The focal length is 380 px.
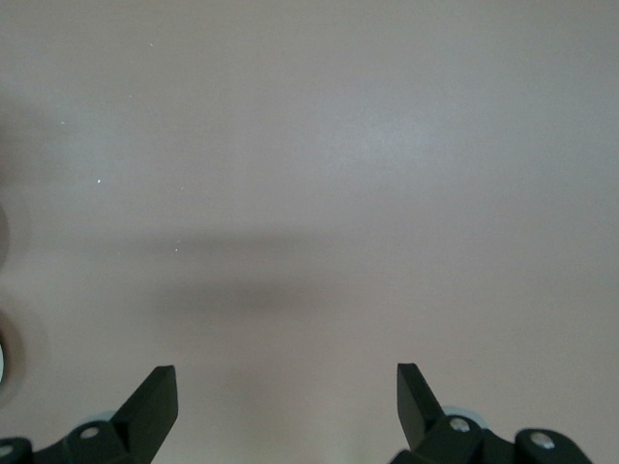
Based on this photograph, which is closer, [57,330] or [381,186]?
[381,186]

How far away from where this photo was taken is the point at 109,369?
2.050 feet

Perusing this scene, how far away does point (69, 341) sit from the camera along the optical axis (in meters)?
0.62

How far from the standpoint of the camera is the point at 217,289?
59.8cm

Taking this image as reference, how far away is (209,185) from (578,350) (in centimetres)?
64.1

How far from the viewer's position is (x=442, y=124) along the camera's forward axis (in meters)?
0.55

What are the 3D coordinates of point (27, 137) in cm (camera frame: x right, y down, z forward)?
(-43.8, -14.8, 57.0)

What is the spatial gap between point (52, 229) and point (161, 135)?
0.23 m

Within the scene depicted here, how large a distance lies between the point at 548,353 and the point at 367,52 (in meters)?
0.55

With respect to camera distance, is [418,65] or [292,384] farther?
[292,384]

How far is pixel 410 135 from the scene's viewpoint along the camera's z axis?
1.810 ft

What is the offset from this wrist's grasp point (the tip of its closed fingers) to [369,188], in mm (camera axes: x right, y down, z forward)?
(98, -127, 402)

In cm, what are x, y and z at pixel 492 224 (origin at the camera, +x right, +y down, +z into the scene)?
(27.5, -1.3, 56.8)

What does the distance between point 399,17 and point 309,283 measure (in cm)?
41.2

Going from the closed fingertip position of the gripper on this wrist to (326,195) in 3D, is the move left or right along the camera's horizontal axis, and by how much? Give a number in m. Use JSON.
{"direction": "right", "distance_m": 0.033}

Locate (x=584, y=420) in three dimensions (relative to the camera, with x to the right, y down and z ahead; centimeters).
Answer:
(44.9, 30.9, 61.2)

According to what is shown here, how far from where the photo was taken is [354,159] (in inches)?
22.03

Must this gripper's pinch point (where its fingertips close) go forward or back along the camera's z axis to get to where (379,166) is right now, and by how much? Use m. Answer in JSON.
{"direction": "forward", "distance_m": 0.396}

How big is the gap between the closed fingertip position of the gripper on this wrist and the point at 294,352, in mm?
466

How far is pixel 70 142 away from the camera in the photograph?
22.44 inches

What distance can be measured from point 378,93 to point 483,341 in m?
0.42

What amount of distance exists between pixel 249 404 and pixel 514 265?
0.48 metres

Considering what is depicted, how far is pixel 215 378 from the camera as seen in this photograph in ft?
2.04

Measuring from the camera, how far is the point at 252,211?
0.58 metres
